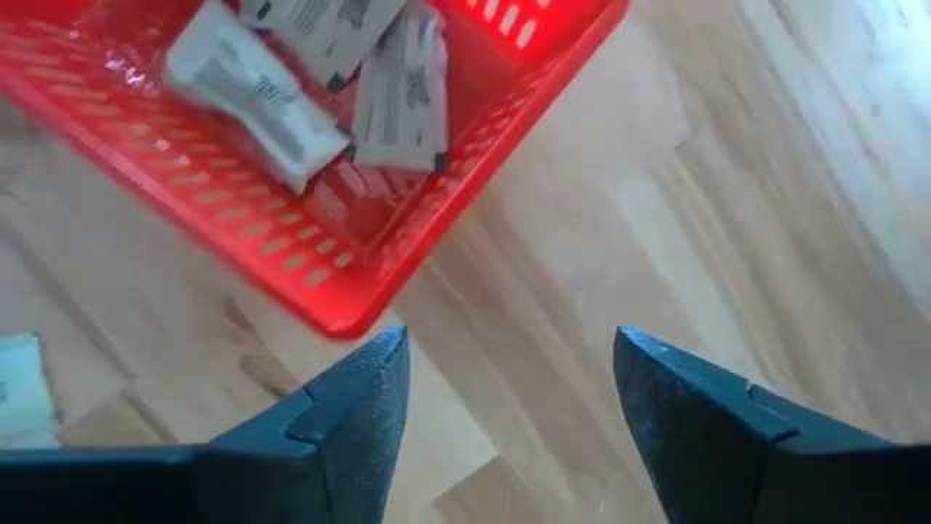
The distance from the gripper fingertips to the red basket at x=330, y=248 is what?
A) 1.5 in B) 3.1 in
B
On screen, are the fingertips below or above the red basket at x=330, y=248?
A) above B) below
B
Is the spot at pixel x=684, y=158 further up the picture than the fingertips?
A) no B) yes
B
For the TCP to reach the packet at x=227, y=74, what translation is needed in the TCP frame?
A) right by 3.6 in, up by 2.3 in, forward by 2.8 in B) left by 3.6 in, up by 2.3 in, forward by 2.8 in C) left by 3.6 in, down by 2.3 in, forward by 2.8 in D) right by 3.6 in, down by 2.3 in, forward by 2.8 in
B
